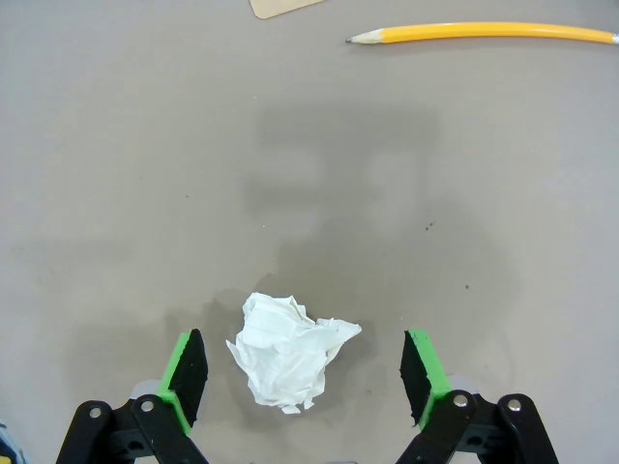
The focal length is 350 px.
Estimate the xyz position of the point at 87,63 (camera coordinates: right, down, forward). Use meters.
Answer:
(-0.122, -0.097, 0.147)

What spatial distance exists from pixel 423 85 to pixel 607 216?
0.13 m

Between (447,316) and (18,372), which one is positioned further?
(18,372)

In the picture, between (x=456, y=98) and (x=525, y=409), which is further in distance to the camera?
(x=456, y=98)

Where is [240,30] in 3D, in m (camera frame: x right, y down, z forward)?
(-0.033, -0.099, 0.143)

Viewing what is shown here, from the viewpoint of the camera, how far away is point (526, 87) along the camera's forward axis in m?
0.14

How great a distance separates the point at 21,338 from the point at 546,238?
1.071ft

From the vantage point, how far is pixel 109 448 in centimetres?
7.7

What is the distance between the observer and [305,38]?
142 millimetres

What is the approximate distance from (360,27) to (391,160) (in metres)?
0.07

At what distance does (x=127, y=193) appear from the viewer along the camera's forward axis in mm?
157

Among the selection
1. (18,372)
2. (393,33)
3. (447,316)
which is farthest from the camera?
(18,372)

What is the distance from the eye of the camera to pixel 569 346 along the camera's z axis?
0.517 ft

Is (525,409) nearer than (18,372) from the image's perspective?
Yes

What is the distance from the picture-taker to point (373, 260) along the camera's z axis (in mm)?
156

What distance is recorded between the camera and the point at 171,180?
0.15 metres

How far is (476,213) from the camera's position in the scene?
150 millimetres

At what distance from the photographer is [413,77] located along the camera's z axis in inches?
5.62

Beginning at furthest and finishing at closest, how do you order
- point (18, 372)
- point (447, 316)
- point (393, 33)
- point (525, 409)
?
point (18, 372) → point (447, 316) → point (393, 33) → point (525, 409)

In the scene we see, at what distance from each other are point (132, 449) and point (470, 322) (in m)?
0.15

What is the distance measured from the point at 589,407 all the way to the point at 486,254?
15.0 cm

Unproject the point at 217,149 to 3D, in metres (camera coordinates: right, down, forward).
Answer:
(-0.042, -0.041, 0.152)

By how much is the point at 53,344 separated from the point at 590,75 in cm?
35.8
